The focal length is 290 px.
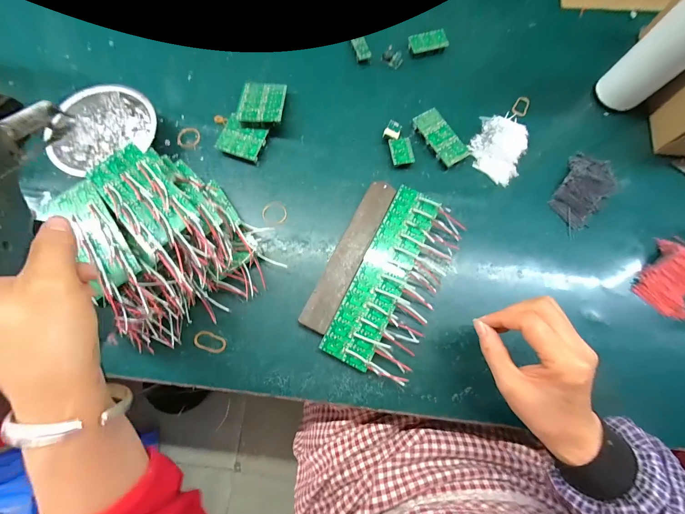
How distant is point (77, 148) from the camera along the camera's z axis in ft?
1.22

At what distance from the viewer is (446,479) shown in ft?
1.10

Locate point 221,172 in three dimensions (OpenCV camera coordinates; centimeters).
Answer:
(-16.0, -11.3, 38.8)

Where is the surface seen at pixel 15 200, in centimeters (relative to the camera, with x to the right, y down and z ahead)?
(-20.1, -3.4, 18.0)

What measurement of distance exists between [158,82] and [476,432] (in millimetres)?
650

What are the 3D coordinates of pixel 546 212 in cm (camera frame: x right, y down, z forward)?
(27.2, -5.9, 38.9)

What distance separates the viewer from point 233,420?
93.9 centimetres

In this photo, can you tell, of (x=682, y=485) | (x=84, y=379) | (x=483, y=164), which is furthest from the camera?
(x=483, y=164)

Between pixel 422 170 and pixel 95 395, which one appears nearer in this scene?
pixel 95 395

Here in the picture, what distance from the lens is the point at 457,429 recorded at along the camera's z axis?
1.227 ft

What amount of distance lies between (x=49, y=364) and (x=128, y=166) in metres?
0.20

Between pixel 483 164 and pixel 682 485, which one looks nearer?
pixel 682 485

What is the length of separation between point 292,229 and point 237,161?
0.408ft

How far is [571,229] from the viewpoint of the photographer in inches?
15.05

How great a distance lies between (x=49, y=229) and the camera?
18.8cm

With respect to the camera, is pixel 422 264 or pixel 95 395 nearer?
pixel 95 395

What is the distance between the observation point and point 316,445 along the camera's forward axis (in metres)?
0.40

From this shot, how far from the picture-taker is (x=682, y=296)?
0.35m

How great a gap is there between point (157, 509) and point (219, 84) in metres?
0.48

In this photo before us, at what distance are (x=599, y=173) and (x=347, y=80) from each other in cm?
36.5

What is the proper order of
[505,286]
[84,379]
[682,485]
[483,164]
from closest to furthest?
[84,379] → [682,485] → [505,286] → [483,164]

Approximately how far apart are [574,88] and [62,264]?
2.099 feet

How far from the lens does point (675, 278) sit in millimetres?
352
